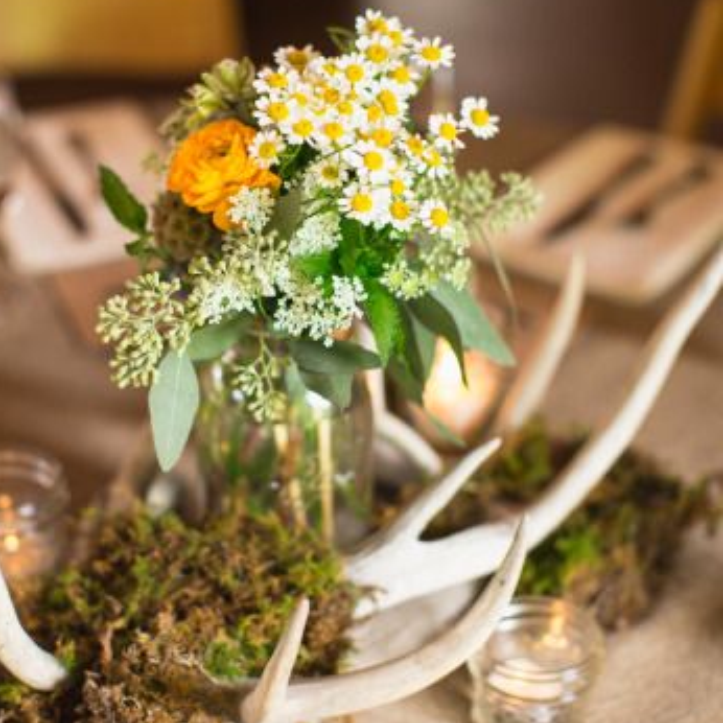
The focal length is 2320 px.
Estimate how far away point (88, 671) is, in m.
1.120
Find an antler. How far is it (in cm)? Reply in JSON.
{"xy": [383, 673], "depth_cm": 111.4}
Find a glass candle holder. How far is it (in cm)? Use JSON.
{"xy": [535, 673], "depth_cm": 117.7}
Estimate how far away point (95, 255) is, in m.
1.697
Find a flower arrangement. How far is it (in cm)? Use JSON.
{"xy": [308, 228], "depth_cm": 110.2}
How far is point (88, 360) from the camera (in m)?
1.569
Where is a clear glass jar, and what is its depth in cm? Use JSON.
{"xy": [289, 456], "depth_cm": 124.2}
